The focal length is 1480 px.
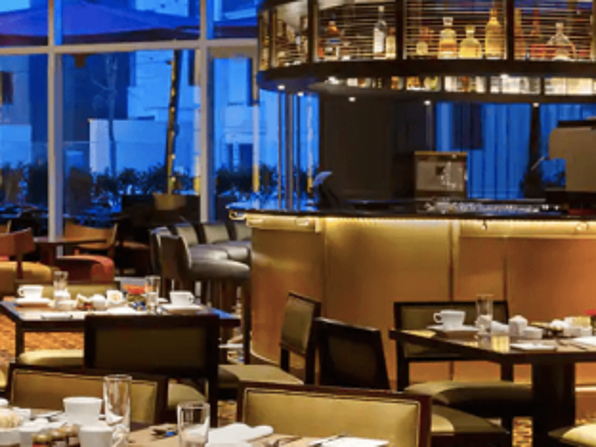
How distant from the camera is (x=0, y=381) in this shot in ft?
21.0

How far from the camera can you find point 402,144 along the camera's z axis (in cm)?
1348

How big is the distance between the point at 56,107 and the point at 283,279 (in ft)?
24.1

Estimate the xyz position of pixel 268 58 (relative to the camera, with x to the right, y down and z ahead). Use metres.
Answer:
(-0.20, -1.11, 9.94)

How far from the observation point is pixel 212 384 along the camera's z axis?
5987 millimetres

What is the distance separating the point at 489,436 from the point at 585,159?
13.4ft

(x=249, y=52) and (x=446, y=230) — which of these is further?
(x=249, y=52)

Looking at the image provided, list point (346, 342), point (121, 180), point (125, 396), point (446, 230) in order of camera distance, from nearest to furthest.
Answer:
point (125, 396) → point (346, 342) → point (446, 230) → point (121, 180)

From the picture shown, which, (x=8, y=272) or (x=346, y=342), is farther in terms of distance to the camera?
(x=8, y=272)

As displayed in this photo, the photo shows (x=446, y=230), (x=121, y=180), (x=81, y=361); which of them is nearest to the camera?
(x=81, y=361)

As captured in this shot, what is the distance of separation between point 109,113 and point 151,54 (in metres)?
0.84

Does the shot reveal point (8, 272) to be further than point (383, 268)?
Yes

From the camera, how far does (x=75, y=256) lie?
14.6 m

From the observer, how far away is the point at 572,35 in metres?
9.10

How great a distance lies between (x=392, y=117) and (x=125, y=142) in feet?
12.6

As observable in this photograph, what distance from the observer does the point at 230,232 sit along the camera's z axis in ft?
37.7

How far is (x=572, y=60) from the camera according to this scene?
8989 mm

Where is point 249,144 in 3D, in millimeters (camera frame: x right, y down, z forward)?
(-511, -830, 15430)

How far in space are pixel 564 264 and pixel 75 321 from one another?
3309 mm

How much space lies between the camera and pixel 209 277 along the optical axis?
10029 mm

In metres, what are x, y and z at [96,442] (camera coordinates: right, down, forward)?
(-0.47, 0.51, 3.46)

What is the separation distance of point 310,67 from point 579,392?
256 centimetres

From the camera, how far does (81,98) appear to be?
1621cm
